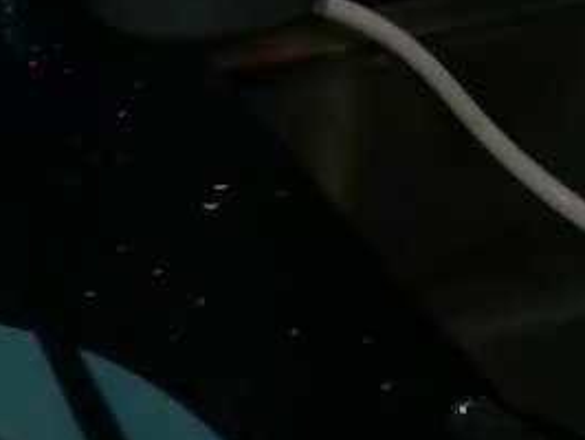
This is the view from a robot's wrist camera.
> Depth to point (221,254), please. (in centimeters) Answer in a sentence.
In this image, the depth of point (221,254) is roughly 26.5 cm.
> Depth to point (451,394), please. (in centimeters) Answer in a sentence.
In this image, the depth of point (451,394) is roughly 21.5 cm.
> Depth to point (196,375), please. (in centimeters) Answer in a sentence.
In this image, the depth of point (196,375) is roughly 22.0 cm.
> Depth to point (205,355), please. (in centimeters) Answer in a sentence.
In this image, the depth of point (205,355) is roughly 22.6 cm.
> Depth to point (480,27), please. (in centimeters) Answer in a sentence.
In this image, the depth of point (480,27) is roughly 48.5 cm.
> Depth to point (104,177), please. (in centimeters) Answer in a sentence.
In this image, the depth of point (104,177) is roughly 30.4 cm.
